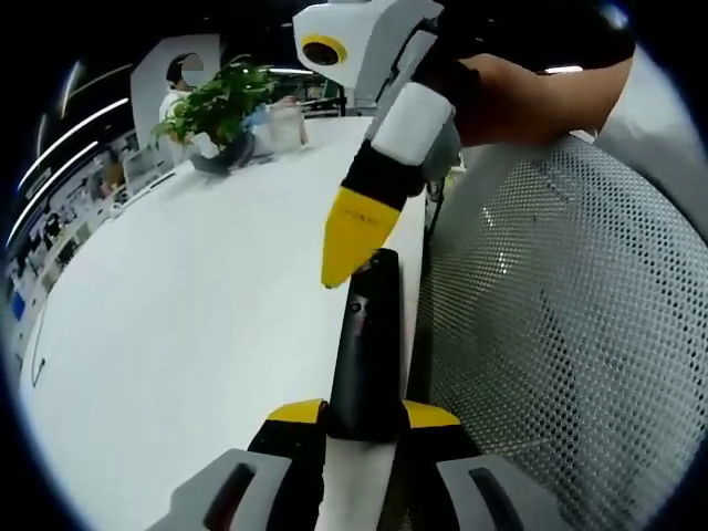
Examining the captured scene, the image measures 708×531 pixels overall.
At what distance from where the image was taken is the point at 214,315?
0.165 metres

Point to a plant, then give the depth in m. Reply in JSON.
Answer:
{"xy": [216, 111], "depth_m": 0.370}

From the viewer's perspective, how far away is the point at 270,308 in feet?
0.564

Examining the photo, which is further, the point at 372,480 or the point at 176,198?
the point at 176,198

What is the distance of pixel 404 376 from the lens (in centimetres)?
12.3

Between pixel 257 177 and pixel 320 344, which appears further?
pixel 257 177

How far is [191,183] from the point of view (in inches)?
17.35

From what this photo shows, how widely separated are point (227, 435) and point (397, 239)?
219mm

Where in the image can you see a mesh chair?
[553,332]

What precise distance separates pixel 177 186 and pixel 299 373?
66.6 centimetres

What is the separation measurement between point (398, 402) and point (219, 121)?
0.677m

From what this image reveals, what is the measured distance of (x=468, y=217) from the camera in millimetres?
183

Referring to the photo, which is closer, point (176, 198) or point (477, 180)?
point (477, 180)

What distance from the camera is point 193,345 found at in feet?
0.472

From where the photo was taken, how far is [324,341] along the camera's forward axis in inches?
6.02

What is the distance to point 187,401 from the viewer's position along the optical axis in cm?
11.2

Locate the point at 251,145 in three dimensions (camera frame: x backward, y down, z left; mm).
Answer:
(-457, -347, 288)

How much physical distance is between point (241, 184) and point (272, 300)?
326 millimetres

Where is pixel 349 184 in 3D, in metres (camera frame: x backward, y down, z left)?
(-0.077, -0.035, 0.006)

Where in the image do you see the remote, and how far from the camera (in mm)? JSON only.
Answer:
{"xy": [366, 343], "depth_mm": 125}
